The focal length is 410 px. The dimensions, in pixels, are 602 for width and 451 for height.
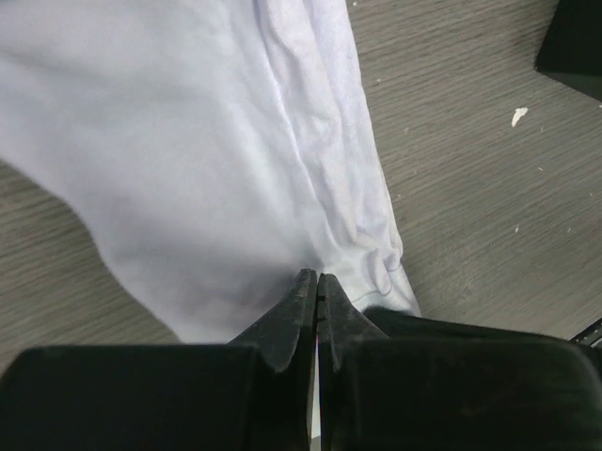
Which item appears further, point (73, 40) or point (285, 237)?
point (285, 237)

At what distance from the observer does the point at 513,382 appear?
3.1 centimetres

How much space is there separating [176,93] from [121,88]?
0.046ft

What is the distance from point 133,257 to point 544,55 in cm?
18.0

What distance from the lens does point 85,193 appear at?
117 mm

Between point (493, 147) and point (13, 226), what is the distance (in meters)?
0.181

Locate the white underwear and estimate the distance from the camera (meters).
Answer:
(204, 142), 0.124 meters

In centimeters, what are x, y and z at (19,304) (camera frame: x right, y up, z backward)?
(-8.3, -2.3, -12.2)

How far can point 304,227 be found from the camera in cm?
14.4

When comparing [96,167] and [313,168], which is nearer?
[96,167]

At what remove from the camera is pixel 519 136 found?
18.4cm

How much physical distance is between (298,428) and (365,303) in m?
0.102

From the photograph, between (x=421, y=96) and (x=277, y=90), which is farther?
(x=421, y=96)

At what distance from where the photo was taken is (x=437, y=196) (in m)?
0.176

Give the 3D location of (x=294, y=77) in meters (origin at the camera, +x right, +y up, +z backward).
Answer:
(-0.002, 0.045, -0.124)

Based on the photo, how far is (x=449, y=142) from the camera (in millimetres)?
167

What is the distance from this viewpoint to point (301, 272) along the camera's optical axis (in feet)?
0.457

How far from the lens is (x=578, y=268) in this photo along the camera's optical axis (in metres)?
0.254
